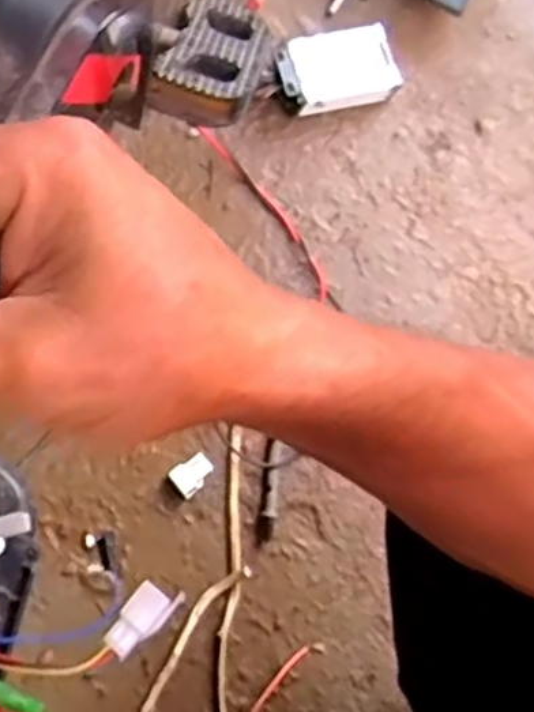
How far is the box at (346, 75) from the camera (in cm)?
84.0
